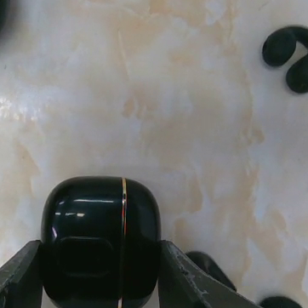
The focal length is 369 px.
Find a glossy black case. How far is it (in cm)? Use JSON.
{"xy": [100, 214], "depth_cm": 12.9}
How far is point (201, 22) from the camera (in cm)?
14.1
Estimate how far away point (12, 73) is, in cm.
13.9
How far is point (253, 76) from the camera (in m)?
0.146
